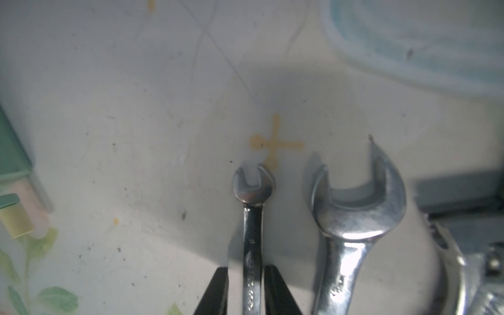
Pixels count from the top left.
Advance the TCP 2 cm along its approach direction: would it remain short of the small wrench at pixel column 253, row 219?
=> No
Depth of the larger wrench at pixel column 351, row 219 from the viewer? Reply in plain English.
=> 7.9 cm.
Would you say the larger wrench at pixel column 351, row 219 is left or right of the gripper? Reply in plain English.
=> Pretty sure it's right.
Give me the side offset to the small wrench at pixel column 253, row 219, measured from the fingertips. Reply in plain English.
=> 0.3 cm to the right.
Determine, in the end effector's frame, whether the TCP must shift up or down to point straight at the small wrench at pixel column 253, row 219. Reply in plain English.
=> Move up.
